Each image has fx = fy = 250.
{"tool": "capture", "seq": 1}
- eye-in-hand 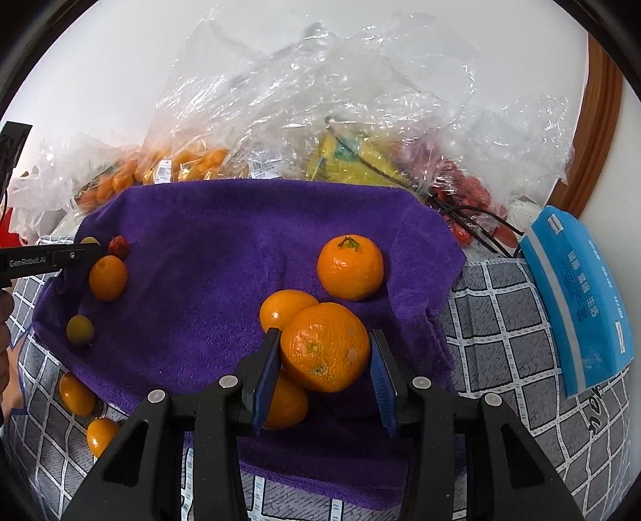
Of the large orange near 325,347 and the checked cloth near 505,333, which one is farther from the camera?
The checked cloth sits farther back.
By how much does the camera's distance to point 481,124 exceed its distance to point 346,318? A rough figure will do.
0.12 m more distance.
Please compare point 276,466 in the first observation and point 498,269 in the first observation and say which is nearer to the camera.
Point 276,466 in the first observation is nearer the lens.
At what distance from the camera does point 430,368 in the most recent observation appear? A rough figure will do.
The camera is 0.10 m from point 430,368 in the most recent observation.
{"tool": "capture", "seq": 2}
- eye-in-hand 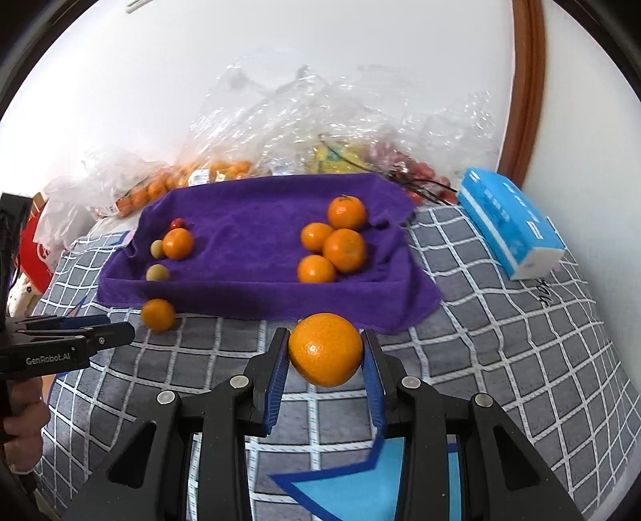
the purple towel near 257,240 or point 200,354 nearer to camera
Point 200,354 is closest.
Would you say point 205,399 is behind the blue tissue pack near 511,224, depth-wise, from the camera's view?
nope
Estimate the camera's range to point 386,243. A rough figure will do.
Point 386,243 sits about 0.23 m away.
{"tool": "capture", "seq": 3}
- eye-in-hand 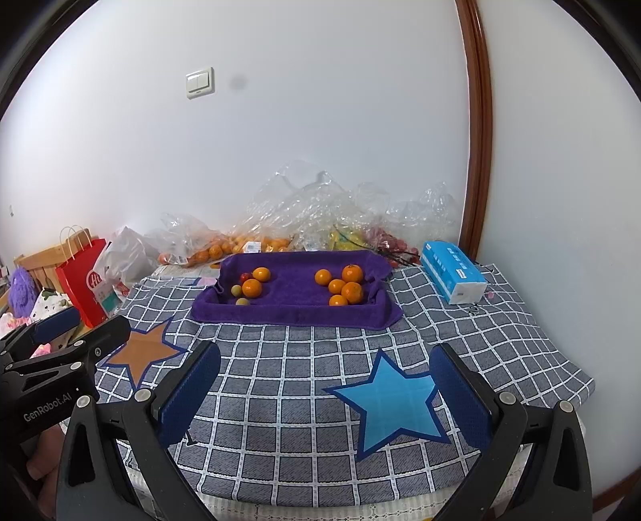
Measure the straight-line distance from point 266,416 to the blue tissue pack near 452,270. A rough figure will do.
Best guess: 0.41 m.
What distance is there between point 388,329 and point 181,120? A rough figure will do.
roughly 0.77 m
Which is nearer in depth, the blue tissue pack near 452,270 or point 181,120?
Should be the blue tissue pack near 452,270.
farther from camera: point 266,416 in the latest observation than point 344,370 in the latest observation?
nope
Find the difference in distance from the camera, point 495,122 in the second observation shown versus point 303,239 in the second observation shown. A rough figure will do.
Looks like 0.12 m.
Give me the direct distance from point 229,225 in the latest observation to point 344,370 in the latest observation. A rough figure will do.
About 0.57 m apart.
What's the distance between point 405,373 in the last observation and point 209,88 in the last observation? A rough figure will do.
They're about 0.81 m apart.
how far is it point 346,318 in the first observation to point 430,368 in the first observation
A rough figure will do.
Roughly 0.04 m.
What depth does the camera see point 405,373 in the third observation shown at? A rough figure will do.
Point 405,373 in the third observation shown sits about 0.32 m away.
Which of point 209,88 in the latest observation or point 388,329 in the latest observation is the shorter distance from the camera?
Point 388,329 in the latest observation is nearer.
